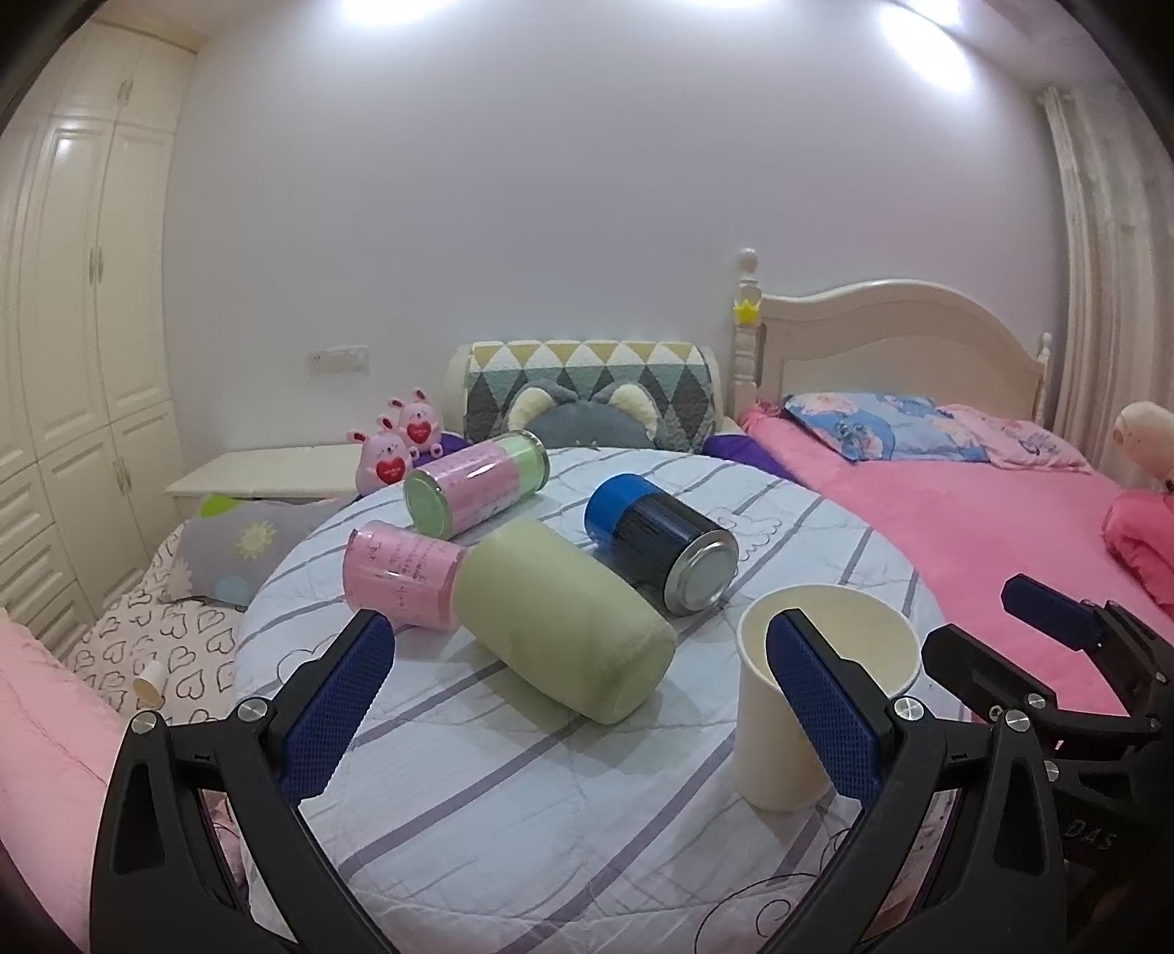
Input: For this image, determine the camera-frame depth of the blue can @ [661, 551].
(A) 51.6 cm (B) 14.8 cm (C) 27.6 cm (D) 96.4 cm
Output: (C) 27.6 cm
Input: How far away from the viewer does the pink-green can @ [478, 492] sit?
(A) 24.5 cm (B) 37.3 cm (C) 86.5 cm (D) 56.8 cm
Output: (B) 37.3 cm
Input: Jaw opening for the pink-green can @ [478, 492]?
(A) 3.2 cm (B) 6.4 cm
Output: (B) 6.4 cm
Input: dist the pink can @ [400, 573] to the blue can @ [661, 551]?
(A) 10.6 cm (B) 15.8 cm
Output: (B) 15.8 cm
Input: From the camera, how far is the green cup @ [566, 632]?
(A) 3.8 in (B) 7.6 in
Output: (B) 7.6 in
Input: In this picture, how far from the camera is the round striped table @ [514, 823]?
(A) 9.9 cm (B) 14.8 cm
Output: (B) 14.8 cm
